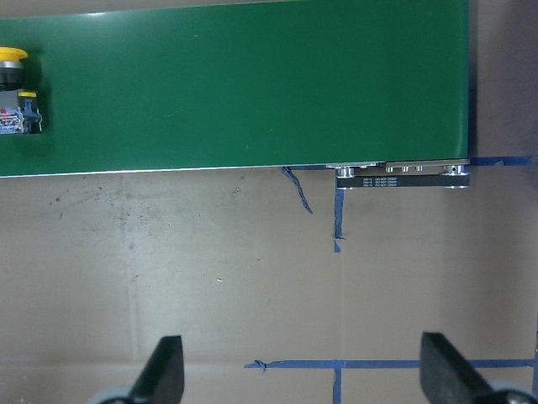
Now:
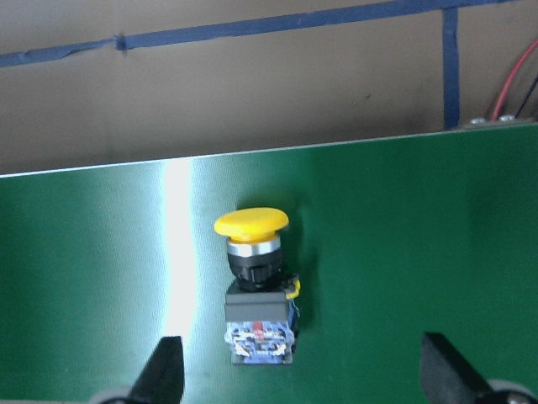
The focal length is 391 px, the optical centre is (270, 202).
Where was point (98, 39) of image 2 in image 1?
out of view
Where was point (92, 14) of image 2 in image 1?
out of view
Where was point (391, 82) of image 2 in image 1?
out of view
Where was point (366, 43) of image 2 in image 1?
out of view
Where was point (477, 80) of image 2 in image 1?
out of view
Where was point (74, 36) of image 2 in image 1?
out of view
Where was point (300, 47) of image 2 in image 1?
out of view
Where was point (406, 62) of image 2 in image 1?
out of view
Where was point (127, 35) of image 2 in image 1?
out of view
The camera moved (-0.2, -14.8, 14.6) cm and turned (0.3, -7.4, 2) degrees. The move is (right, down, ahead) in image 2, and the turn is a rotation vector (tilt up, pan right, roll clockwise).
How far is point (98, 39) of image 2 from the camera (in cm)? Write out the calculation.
Same point in image 1: out of view, so can't triangulate
Depth by eye: about 30.0 cm
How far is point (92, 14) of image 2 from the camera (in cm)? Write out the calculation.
Same point in image 1: out of view, so can't triangulate
Depth by eye: about 29.9 cm
